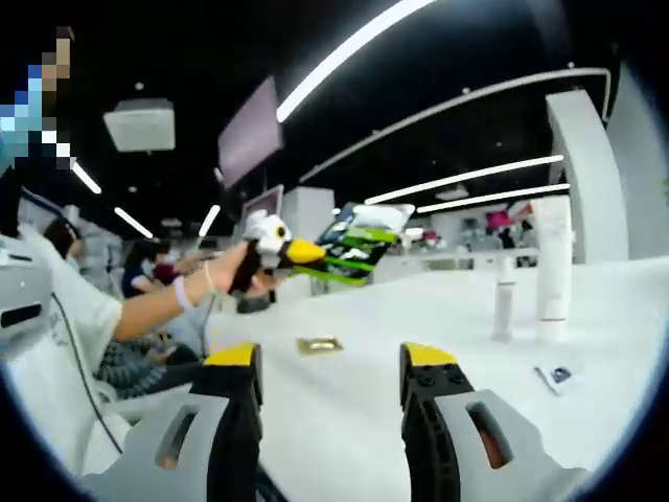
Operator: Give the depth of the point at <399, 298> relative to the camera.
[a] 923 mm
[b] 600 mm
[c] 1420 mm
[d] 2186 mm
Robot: b
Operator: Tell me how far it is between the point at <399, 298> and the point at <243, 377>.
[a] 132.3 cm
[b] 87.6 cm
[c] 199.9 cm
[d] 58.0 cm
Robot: d
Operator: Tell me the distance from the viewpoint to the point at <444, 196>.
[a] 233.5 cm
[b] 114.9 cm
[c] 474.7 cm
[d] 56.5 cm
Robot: c
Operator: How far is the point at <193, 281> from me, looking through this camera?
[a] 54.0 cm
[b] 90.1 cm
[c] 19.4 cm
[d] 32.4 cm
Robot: d
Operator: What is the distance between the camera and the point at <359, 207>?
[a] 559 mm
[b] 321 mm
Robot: b
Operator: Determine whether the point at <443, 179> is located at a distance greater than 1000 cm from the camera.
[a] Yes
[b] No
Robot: b
